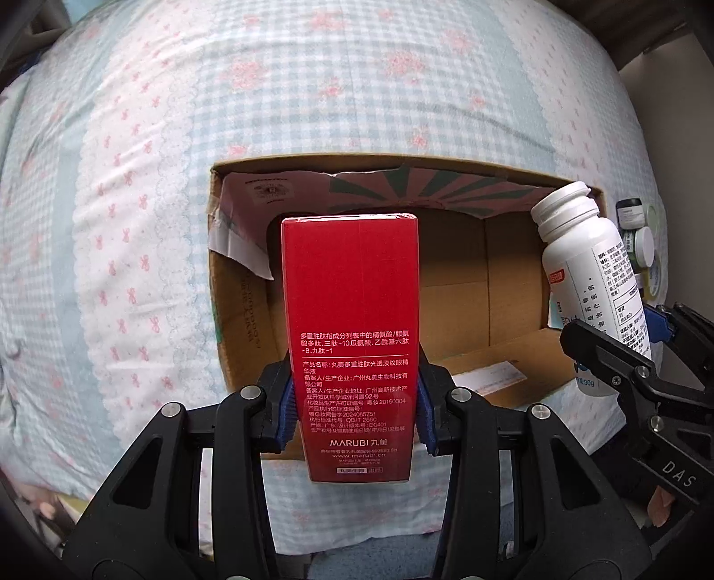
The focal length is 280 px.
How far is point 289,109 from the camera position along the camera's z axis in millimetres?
222

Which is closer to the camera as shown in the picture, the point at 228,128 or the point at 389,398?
the point at 389,398

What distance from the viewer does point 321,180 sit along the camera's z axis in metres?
0.15

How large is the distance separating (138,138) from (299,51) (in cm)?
19.8

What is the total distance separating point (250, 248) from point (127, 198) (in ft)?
0.58

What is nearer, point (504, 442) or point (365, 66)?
point (504, 442)

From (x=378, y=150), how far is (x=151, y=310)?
0.871 feet

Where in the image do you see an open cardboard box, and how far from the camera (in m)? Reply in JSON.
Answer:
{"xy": [464, 286], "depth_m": 0.250}

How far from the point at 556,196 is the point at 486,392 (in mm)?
147

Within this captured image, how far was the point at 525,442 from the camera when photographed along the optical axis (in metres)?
0.06

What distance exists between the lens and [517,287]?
262 mm

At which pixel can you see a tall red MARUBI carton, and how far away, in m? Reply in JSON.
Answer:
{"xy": [350, 312], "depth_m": 0.076}

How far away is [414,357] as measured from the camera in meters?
0.08

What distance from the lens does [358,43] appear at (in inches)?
8.91

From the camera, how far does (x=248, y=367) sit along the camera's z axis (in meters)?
0.15

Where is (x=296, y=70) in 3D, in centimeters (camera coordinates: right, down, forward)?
(-6.1, -20.8, 22.0)

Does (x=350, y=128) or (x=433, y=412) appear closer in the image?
(x=433, y=412)

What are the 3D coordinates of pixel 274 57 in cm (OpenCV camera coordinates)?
(-8.8, -23.0, 21.6)

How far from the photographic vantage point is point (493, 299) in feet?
0.84
